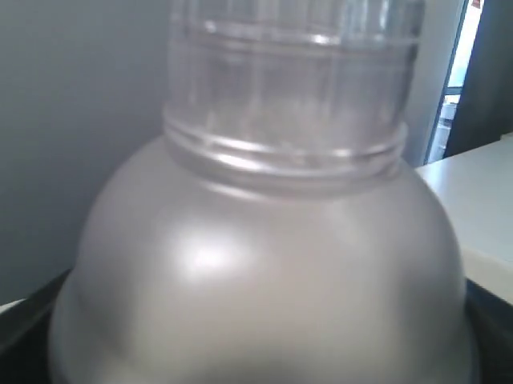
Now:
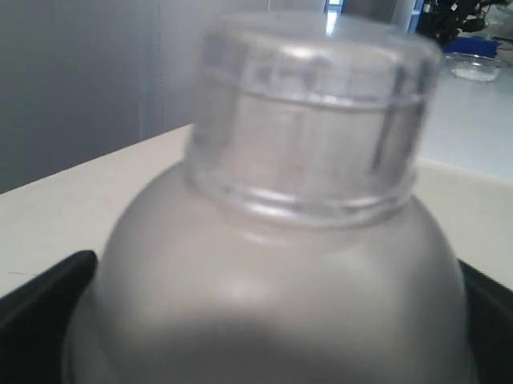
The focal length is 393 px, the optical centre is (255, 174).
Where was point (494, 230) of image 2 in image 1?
out of view
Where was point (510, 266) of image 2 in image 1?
out of view
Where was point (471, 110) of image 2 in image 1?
out of view
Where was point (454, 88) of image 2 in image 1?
out of view
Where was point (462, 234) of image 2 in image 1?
out of view
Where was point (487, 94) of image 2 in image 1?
out of view
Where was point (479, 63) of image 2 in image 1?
out of view
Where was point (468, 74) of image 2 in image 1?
out of view
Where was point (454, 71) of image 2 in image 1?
out of view
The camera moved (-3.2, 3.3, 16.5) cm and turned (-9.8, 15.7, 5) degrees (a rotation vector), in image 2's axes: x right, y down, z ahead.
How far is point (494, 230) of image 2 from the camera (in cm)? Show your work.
In image 1: out of view, so can't triangulate
Estimated depth ≈ 45.5 cm
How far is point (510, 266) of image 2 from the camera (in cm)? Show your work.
In image 1: out of view, so can't triangulate
Estimated depth ≈ 39.1 cm
